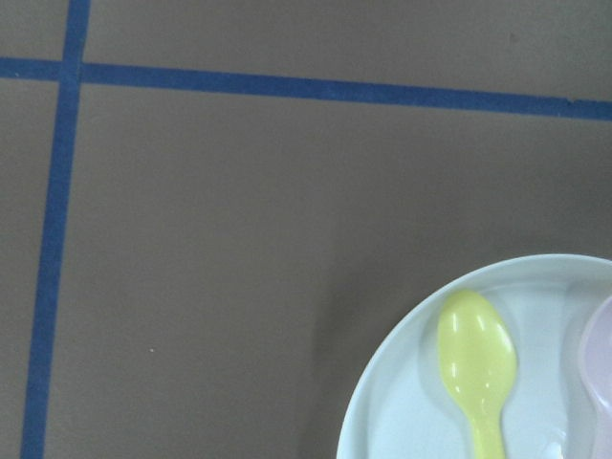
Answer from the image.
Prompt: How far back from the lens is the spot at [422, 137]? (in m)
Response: 0.210

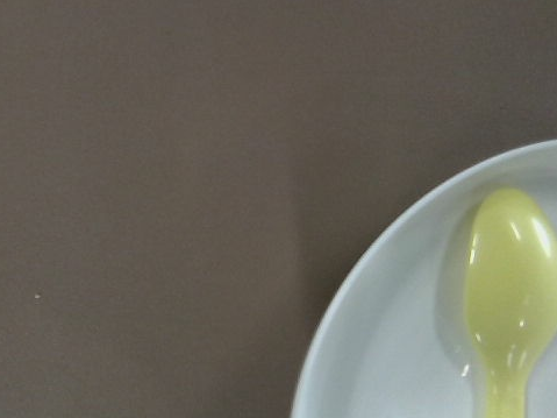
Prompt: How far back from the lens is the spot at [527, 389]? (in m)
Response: 0.189

